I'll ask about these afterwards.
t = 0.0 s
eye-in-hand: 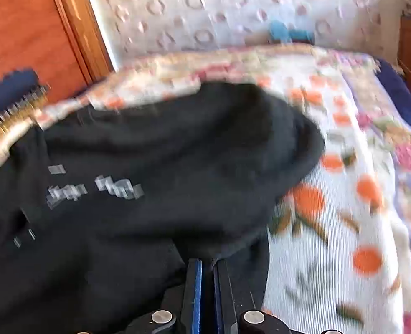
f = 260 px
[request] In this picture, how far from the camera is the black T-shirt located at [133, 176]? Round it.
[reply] 17 centimeters.
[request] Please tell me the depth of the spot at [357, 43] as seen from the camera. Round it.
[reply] 157 centimeters.
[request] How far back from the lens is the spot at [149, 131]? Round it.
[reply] 20 centimeters.
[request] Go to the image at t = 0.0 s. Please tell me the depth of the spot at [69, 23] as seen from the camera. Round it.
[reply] 107 centimeters.
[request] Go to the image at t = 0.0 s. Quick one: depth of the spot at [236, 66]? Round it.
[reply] 99 centimeters.
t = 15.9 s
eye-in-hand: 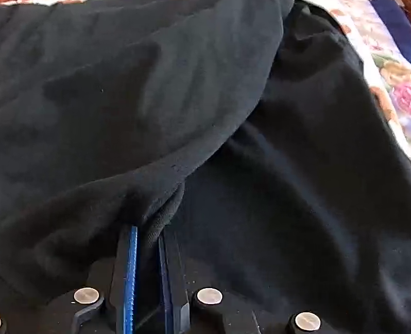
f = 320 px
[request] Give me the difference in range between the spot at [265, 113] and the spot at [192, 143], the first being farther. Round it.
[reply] 3 centimeters.
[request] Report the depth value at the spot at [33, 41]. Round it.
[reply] 23 centimeters.
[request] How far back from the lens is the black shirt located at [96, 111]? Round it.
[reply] 17 centimeters.
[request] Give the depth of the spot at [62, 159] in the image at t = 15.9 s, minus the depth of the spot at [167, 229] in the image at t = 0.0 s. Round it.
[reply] 3 centimeters.
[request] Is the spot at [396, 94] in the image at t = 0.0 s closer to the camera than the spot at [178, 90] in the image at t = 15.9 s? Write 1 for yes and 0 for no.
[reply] 0
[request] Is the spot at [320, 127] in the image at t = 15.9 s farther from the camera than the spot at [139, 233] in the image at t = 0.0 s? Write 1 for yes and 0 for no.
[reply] 1
